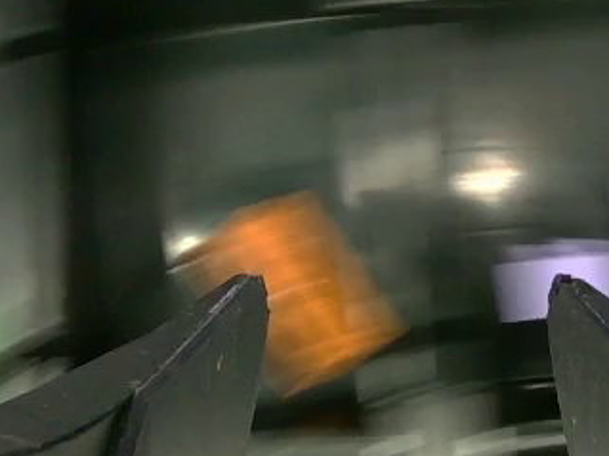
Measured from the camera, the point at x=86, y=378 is four inches away.
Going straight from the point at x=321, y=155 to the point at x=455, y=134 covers two inches.
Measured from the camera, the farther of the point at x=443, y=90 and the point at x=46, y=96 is the point at x=443, y=90.
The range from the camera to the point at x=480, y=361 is eleven inches.
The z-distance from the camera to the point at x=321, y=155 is eleven inches.
